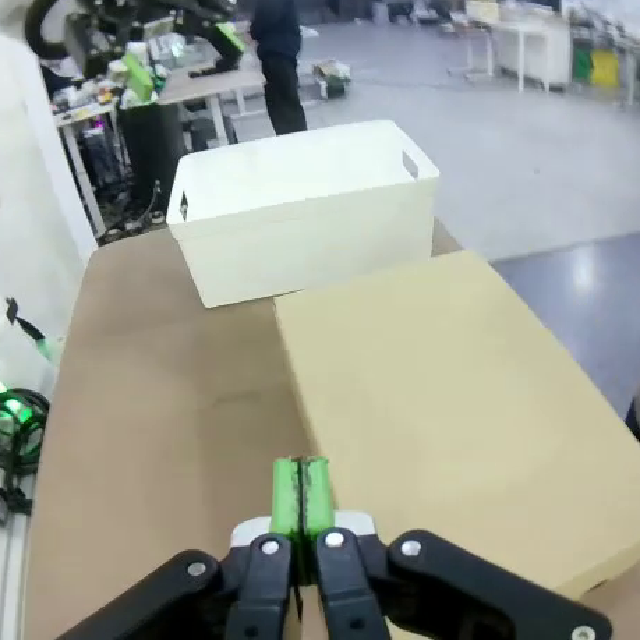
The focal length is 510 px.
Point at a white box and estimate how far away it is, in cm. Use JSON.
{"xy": [310, 208], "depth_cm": 61.1}
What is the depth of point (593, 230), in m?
2.46
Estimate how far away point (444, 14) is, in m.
5.36
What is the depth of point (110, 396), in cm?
59.1
